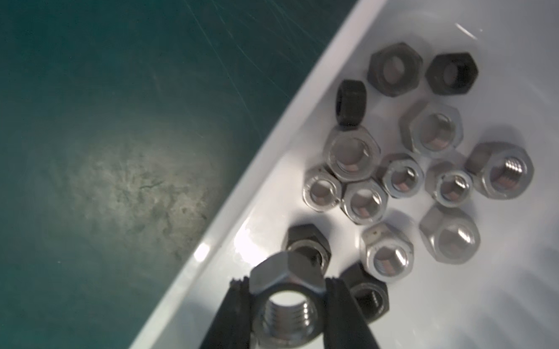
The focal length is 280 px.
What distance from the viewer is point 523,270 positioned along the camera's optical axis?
0.155 m

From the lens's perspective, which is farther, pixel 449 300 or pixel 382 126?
pixel 449 300

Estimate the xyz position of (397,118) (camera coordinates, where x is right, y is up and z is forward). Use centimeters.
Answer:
(5.9, 2.7, 14.0)

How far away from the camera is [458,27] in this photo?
0.128 metres

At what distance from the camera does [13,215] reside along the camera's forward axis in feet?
0.505

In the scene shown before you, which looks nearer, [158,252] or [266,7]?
[266,7]

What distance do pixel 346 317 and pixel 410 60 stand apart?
104 mm

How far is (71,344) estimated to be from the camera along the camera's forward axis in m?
0.175

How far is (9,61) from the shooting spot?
0.133 metres

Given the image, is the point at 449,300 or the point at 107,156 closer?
the point at 107,156

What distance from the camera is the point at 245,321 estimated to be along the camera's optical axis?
3.13 inches

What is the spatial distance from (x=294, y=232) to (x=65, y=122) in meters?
0.130

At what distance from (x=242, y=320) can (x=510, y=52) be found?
0.521ft

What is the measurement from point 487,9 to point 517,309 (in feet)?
0.460

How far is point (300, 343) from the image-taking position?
93 millimetres

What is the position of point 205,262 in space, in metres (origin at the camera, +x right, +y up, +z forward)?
(-0.024, -0.026, 0.095)

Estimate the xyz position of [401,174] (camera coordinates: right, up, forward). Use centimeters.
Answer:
(6.2, 0.1, 14.7)

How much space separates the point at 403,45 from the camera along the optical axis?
12.3 centimetres

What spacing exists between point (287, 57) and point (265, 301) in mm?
100

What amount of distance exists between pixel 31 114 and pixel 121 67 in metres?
0.054

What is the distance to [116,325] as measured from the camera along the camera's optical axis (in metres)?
0.172
